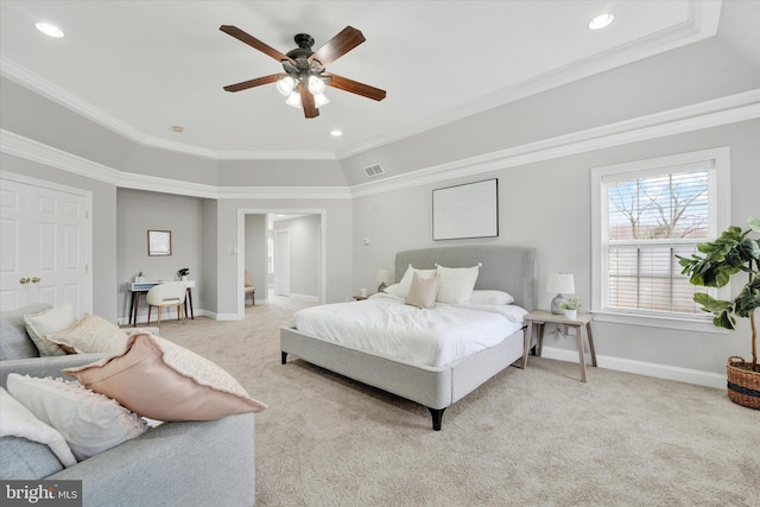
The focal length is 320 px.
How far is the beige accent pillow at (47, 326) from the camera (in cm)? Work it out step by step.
Edge pixels: (54, 306), (54, 356)
Physical size ≈ 27.8 cm
Size in pixels = 356 - 306 = 50 px
Depth = focal length * physical size / size in pixels = 320 * 27.8 / 50 = 177.9 cm
